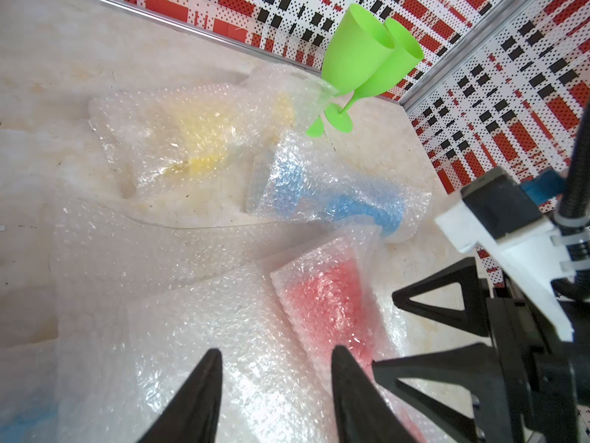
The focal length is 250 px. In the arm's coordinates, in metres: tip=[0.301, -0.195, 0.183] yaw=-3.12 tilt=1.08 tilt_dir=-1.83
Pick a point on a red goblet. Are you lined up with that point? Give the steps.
Red goblet: pixel (327, 295)
Where the gripper would land if lowered straight down: (189, 370)
Error right in the image ≈ 0.122 m
Error up in the image ≈ 0.064 m
Image right, in the arm's axes = (cos(yaw), sin(yaw)) = (cos(-3.12), sin(-3.12)) = (-1.000, -0.022)
Image up, in the arm's axes = (-sin(yaw), cos(yaw)) = (0.022, -1.000)
Move = error right · image right + error up · image up = 0.122 · (-1.000, -0.022) + 0.064 · (0.022, -1.000) = (-0.121, -0.067) m
New position = tip + move = (0.301, -0.195) + (-0.121, -0.067) = (0.180, -0.262) m
Distance to move = √((-0.121)² + (-0.067)²) = 0.138 m
Lined up (within 0.02 m)? 0.138 ≥ 0.02, so no
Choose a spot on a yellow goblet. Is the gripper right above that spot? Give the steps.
Yellow goblet: pixel (201, 146)
Where the gripper would land if lowered straight down: (189, 370)
Error right in the image ≈ -0.033 m (measured parallel to the ground, though from here the point appears right of the landing spot)
Error up in the image ≈ 0.171 m
Image right, in the arm's axes = (cos(yaw), sin(yaw)) = (cos(-3.12), sin(-3.12)) = (-1.000, -0.022)
Image up, in the arm's axes = (-sin(yaw), cos(yaw)) = (0.022, -1.000)
Move = error right · image right + error up · image up = -0.033 · (-1.000, -0.022) + 0.171 · (0.022, -1.000) = (0.037, -0.170) m
New position = tip + move = (0.301, -0.195) + (0.037, -0.170) = (0.338, -0.365) m
Distance to move = √(0.037² + (-0.170)²) = 0.174 m
Lined up (within 0.02 m)? 0.174 ≥ 0.02, so no
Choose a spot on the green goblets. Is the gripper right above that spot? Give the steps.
Green goblets: pixel (358, 57)
Where the gripper would land if lowered straight down: (189, 370)
Error right in the image ≈ 0.139 m
Error up in the image ≈ 0.347 m
Image right, in the arm's axes = (cos(yaw), sin(yaw)) = (cos(-3.12), sin(-3.12)) = (-1.000, -0.022)
Image up, in the arm's axes = (-sin(yaw), cos(yaw)) = (0.022, -1.000)
Move = error right · image right + error up · image up = 0.139 · (-1.000, -0.022) + 0.347 · (0.022, -1.000) = (-0.131, -0.350) m
New position = tip + move = (0.301, -0.195) + (-0.131, -0.350) = (0.170, -0.545) m
Distance to move = √((-0.131)² + (-0.350)²) = 0.374 m
Lined up (within 0.02 m)? 0.374 ≥ 0.02, so no
